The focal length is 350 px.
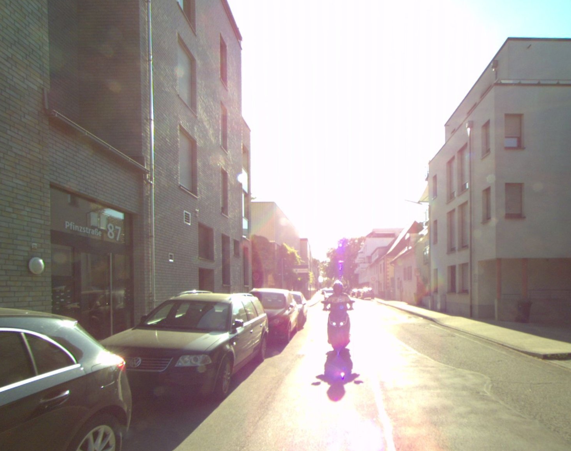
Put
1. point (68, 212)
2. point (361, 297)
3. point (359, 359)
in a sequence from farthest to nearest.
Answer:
1. point (361, 297)
2. point (68, 212)
3. point (359, 359)

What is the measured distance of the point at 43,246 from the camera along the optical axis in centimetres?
679

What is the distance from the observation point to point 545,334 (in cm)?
996

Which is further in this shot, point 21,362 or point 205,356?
point 205,356

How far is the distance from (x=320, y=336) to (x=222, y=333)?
22.8 feet

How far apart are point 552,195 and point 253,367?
46.4 feet

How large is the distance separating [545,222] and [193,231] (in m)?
13.9

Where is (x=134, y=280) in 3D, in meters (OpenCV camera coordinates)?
(-3.71, 1.44, 9.53)

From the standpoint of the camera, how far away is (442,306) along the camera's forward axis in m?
19.4

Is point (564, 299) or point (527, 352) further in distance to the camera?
point (564, 299)

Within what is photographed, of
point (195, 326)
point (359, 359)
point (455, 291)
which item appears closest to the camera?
point (195, 326)

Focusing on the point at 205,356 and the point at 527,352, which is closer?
the point at 205,356

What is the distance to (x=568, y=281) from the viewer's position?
47.8ft

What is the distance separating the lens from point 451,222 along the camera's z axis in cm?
1969

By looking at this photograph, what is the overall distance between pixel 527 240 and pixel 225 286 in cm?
1331

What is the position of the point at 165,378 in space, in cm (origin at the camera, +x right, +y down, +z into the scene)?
(-142, 183, 425)

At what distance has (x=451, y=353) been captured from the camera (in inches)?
314

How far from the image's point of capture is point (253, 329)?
690 centimetres

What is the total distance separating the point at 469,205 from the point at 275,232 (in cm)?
1791

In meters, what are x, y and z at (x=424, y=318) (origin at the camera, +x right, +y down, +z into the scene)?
(7.64, 5.01, 18.00)

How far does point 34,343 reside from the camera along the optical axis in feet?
8.78

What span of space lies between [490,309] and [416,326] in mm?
3840

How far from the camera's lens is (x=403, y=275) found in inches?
1358
